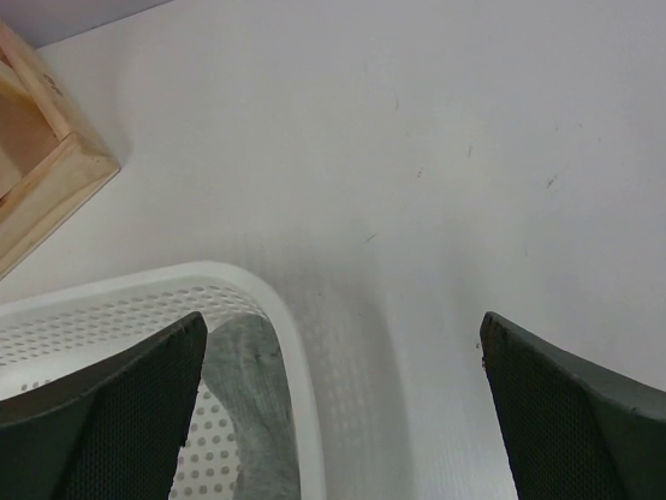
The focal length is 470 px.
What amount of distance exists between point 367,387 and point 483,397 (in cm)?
7.7

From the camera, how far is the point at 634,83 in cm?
34.0

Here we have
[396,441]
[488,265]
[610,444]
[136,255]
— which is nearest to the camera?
[610,444]

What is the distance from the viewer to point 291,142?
1.344 ft

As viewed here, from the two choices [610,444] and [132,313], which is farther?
[132,313]

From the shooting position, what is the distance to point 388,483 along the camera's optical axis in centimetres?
29.8

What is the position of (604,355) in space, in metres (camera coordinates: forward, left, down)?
(0.287, -0.170, 0.066)

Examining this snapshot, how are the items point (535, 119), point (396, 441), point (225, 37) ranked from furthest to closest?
1. point (225, 37)
2. point (535, 119)
3. point (396, 441)

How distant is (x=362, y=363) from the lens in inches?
12.94

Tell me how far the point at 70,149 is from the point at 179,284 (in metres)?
0.20

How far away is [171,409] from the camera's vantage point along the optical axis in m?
0.12

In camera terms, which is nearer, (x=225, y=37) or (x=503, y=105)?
(x=503, y=105)

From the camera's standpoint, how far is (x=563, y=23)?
1.224 feet

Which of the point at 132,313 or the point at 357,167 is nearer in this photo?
the point at 132,313

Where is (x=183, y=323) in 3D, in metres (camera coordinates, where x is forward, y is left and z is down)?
(0.133, 0.042, 0.021)

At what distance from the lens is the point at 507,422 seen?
0.396ft

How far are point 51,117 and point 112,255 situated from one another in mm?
136

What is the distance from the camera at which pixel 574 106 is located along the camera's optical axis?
0.35 metres

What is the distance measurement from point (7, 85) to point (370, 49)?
33.0cm

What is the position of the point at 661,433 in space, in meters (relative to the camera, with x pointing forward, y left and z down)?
(0.061, -0.044, 0.025)

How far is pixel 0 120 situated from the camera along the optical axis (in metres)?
0.52

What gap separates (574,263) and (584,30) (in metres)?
0.20

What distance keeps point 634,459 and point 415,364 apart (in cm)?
25.6
